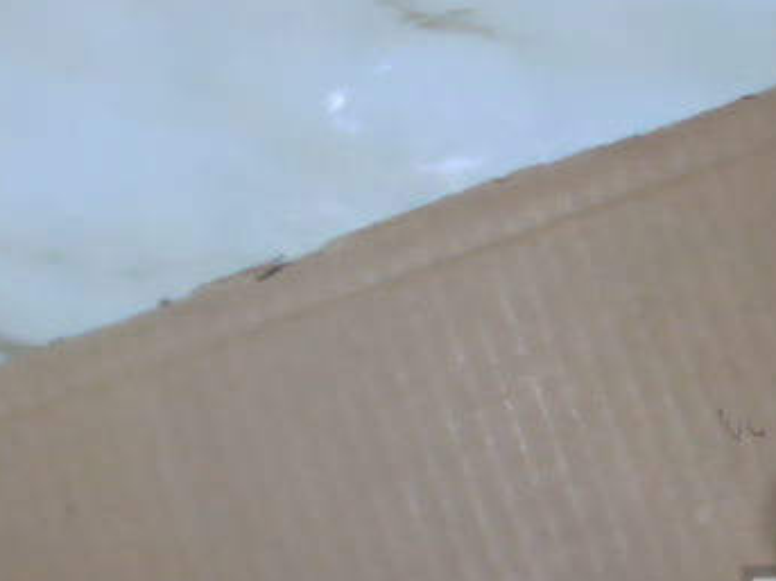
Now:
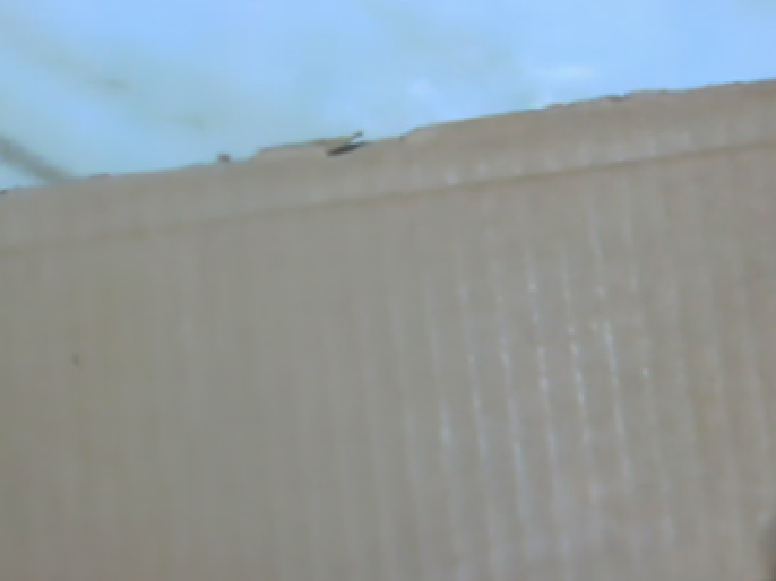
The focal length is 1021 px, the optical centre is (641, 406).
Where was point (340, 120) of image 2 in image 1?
[261, 246]
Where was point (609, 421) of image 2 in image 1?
[552, 460]
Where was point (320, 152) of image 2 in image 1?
[249, 280]
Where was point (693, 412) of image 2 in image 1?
[622, 437]
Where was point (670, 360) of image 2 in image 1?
[594, 396]
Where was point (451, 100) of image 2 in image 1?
[355, 210]
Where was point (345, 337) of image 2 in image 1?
[305, 437]
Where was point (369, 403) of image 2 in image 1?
[340, 490]
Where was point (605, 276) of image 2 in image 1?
[522, 336]
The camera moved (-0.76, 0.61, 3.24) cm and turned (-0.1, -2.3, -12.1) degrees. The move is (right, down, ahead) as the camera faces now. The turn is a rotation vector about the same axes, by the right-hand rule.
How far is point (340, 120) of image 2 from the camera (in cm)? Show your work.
In image 1: (261, 246)
Lens distortion: small
With the camera's turn undone = (261, 246) rotated by (0.1, 2.3, 12.1) degrees = (348, 175)
Disparity in y = 175 - 120 = 55 px
Pixels from centre = 175 - 406 = -231 px
Depth = (focal length × move down - pixels from centre × move ahead) / disparity = (1021 × 0.61 - (-231) × 3.24) / 55 = (622.81 - (-748.44)) / 55 = 1371.25 / 55 = 24.9 cm
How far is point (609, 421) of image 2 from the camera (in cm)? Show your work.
In image 1: (552, 460)
Lens distortion: small
With the camera's turn undone = (552, 460) rotated by (0.1, 2.3, 12.1) degrees = (584, 443)
Disparity in x = 584 - 609 = -25 px
Pixels from centre = 584 - 641 = -57 px
Depth = (focal length × move right - pixels from centre × move ahead) / disparity = (1021 × (-0.76) - (-57) × 3.24) / (-25) = (-775.96 - (-184.68)) / (-25) = -591.28 / (-25) = 23.7 cm
